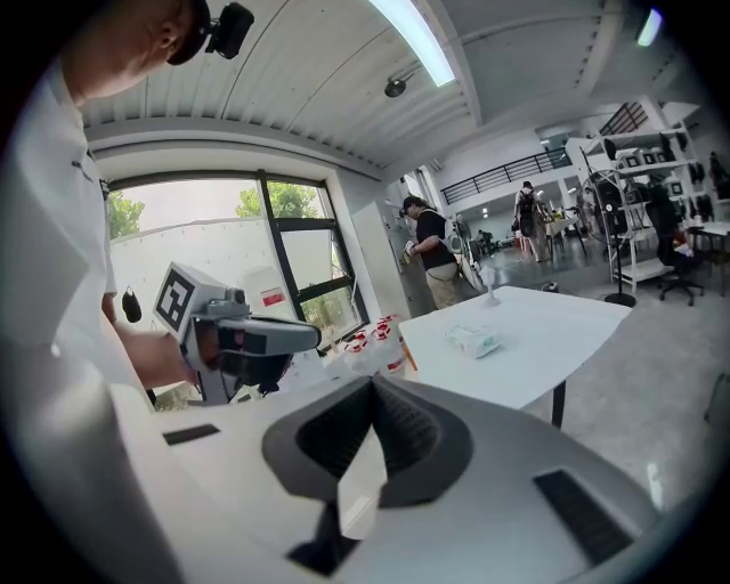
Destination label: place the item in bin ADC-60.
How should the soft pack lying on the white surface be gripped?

Gently, without crushing it.

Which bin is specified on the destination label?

The label specifies bin ADC-60.

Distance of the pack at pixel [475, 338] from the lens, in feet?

1.5

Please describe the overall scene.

The photo shows a bright indoor workspace with large windows, a white table and shelving in the background. A person in a white top stands close by on the left holding a gripper device, while other people are visible farther back. The dark jaws of a gripper appear in the foreground.

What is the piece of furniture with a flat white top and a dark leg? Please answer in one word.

Table.

